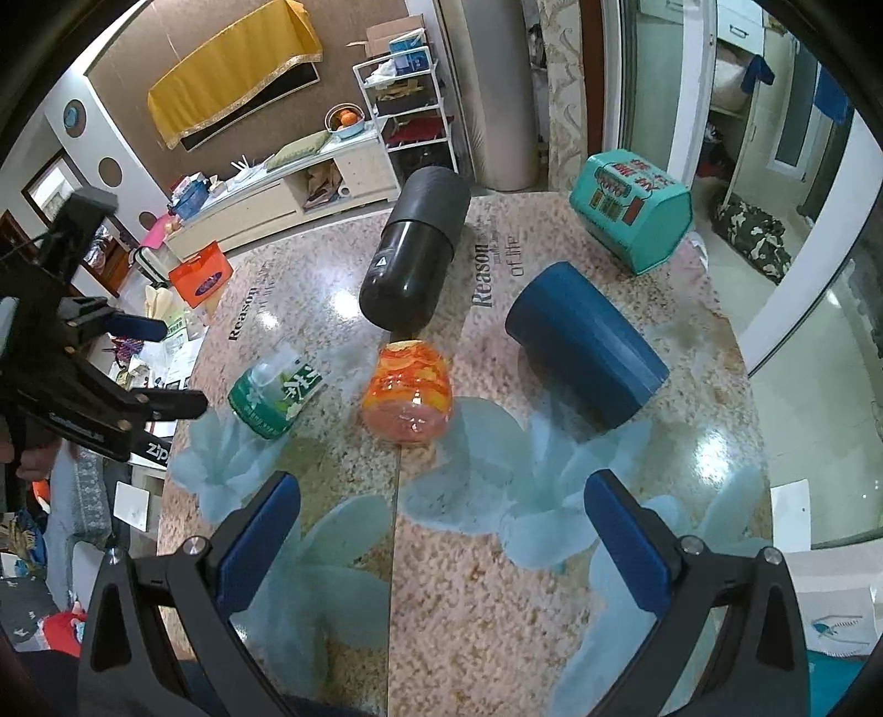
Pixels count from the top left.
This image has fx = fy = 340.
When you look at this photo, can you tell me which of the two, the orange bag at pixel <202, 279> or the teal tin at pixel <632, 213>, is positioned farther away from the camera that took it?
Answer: orange bag
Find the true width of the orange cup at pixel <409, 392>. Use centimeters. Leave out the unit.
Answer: 5.9
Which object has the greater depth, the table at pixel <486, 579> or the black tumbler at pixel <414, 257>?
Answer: black tumbler
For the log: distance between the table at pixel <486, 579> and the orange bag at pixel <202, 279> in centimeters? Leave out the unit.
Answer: 93.4
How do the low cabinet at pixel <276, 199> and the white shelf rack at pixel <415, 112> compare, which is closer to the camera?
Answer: white shelf rack
